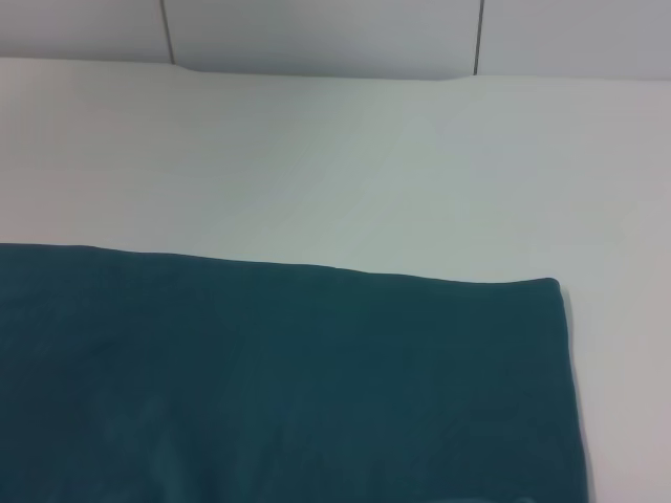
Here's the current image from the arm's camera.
Query: Depth of the spot at pixel [283, 330] minus depth of the spot at pixel [544, 403] in cm? Number only.
Result: 5.6
Query: which one is more distant the shirt located at [283, 377] or the spot at pixel [276, 238]
Result: spot at pixel [276, 238]
Query: How much distance separates the camera from the spot at pixel [201, 363] in cm? Number only.
Result: 39.9
Query: what is distance of the spot at pixel [575, 132] to the camera
I need it in cm. Number only.
Result: 65.8
Query: Guess how far the spot at pixel [452, 129] is from the lens. I need it in cm. Number only.
Result: 67.3
